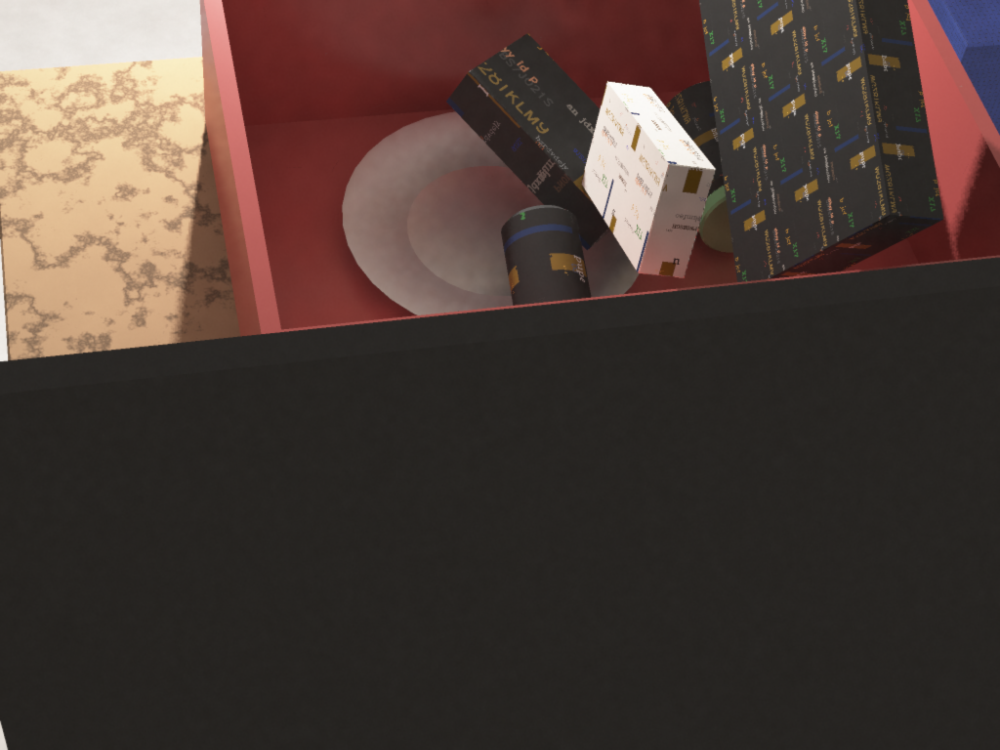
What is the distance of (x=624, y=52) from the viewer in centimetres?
161.9

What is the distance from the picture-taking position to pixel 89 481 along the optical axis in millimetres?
935

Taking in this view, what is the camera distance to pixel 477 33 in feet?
5.133

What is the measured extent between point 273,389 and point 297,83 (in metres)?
0.711

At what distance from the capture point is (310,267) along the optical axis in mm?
1497

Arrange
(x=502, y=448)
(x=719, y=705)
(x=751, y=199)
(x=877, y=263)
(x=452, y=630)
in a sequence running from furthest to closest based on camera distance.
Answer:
(x=877, y=263)
(x=751, y=199)
(x=719, y=705)
(x=452, y=630)
(x=502, y=448)

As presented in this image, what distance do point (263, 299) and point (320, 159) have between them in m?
0.350

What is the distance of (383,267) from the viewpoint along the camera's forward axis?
148.5 centimetres

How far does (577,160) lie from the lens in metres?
1.479

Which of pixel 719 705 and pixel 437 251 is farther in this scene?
pixel 437 251

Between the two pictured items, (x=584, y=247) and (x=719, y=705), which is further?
(x=584, y=247)

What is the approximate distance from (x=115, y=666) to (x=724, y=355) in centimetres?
41.4

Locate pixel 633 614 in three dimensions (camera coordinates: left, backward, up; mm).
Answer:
(-87, -1173, -156)

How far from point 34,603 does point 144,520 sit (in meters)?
0.095

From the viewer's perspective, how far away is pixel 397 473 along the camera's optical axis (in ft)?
3.243

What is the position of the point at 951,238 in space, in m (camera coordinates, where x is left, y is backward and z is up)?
(-0.375, -1.498, 0.113)

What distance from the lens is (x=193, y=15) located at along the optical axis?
2.983 m

